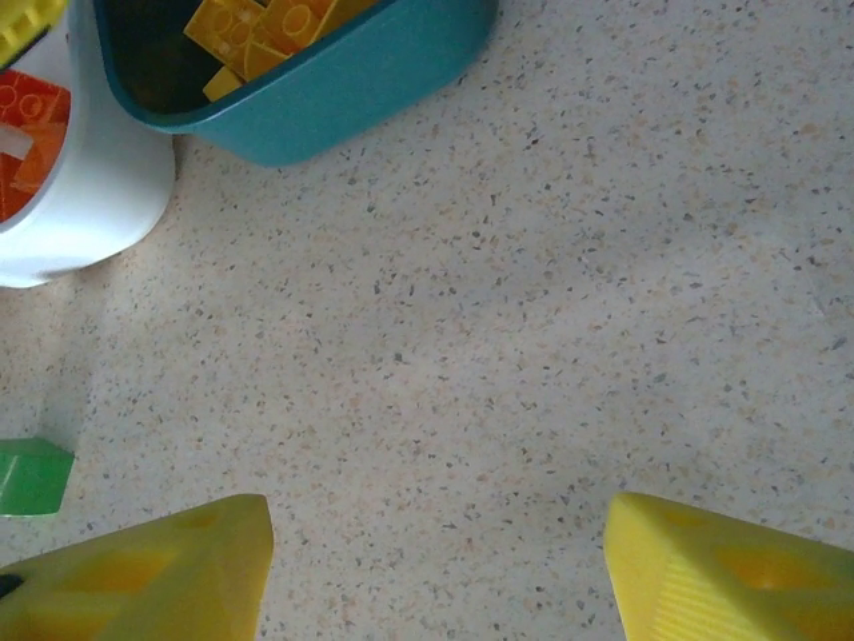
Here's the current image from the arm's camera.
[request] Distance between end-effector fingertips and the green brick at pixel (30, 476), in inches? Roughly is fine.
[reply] 10
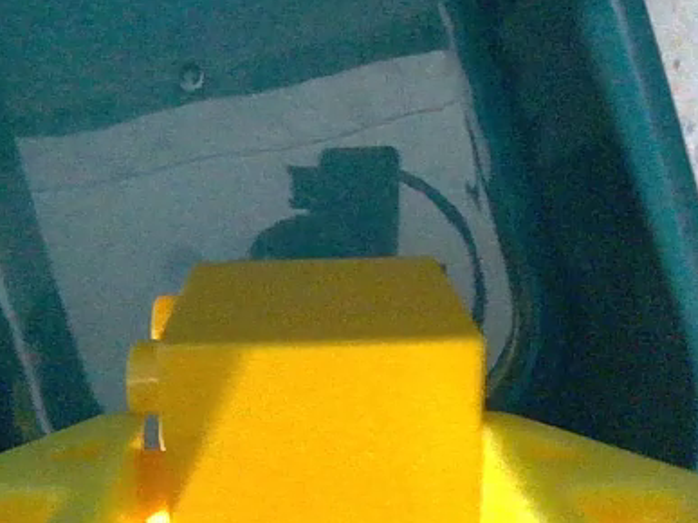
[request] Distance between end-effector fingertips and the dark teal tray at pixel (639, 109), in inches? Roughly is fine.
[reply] 3
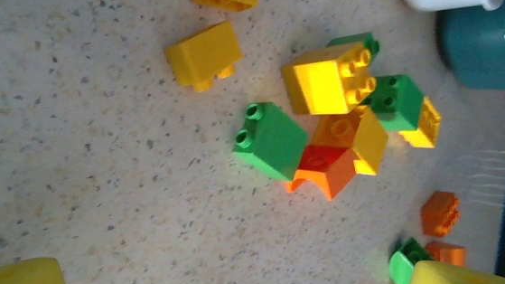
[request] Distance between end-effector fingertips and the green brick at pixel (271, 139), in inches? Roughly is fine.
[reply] 4
